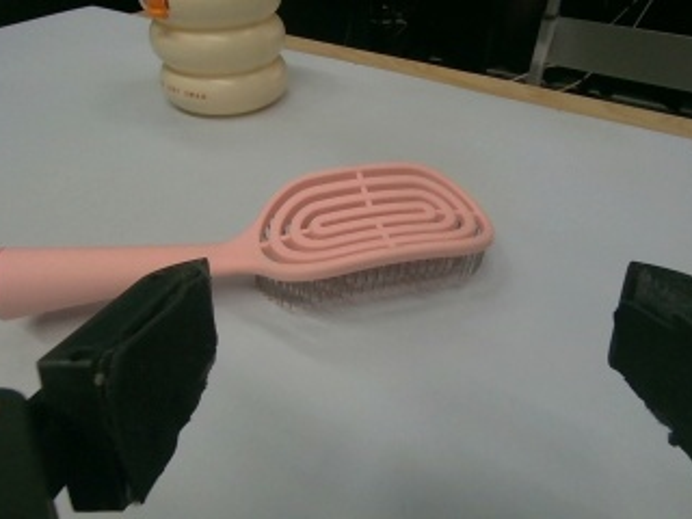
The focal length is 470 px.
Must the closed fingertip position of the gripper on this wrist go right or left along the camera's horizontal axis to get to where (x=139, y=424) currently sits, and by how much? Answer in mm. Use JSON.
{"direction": "left", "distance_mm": 43}

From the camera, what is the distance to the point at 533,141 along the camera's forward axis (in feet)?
1.14

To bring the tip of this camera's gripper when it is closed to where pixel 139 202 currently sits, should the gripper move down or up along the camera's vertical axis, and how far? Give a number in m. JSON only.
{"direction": "up", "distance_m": 0.041}

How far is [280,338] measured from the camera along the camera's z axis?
209 mm

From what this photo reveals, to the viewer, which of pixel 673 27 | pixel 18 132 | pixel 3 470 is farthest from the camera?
pixel 673 27

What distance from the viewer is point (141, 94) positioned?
0.41m

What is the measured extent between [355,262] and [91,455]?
0.457ft

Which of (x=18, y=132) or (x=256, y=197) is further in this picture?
(x=18, y=132)

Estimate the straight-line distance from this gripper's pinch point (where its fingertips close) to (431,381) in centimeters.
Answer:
9.3

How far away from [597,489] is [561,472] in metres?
0.01

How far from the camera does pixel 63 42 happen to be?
1.677ft

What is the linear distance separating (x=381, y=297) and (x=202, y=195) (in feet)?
0.45

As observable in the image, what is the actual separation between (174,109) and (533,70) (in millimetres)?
1532

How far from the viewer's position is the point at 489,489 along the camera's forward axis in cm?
15.8

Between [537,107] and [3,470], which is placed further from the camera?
[537,107]

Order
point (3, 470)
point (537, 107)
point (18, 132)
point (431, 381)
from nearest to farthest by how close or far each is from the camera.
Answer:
point (3, 470) → point (431, 381) → point (18, 132) → point (537, 107)

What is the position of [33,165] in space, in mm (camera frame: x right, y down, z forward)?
(-208, -63, 320)

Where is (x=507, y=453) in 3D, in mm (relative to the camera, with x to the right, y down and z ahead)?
(59, 70, 168)

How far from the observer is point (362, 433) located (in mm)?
175

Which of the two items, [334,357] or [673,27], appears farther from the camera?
[673,27]

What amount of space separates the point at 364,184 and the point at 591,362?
0.13 m

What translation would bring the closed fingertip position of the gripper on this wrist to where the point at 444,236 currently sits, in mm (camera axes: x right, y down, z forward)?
(31, -17, 98)

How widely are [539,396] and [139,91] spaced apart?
1.308 feet

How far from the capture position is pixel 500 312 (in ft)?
0.72

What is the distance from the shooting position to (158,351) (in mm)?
72

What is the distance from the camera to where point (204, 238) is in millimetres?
262

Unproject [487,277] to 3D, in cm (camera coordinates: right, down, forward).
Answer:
(7.2, 0.9, 23.7)
